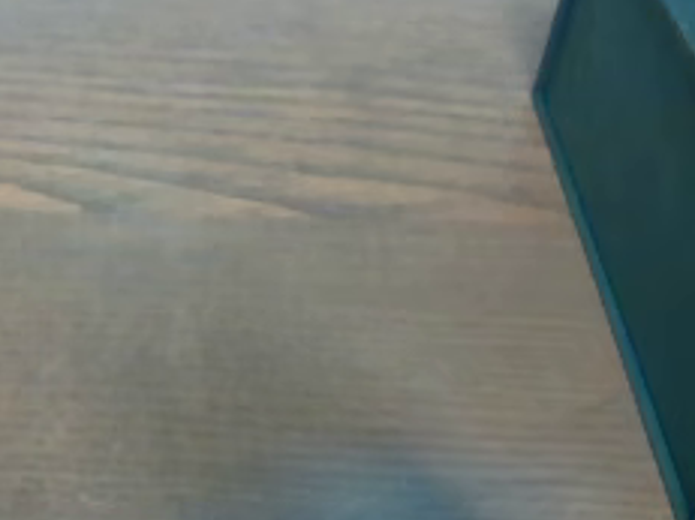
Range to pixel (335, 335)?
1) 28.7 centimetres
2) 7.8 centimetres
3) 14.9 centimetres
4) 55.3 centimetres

1

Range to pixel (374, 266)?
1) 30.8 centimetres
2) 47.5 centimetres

1

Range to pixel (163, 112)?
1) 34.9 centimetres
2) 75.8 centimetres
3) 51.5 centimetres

1

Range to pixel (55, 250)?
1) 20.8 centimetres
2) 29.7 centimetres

2

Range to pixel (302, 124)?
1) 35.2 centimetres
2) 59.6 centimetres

1

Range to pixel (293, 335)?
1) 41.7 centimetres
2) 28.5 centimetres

2

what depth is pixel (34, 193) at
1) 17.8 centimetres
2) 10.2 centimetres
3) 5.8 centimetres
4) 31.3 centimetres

4

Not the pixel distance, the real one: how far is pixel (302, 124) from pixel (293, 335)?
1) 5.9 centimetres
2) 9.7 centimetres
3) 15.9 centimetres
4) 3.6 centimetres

2

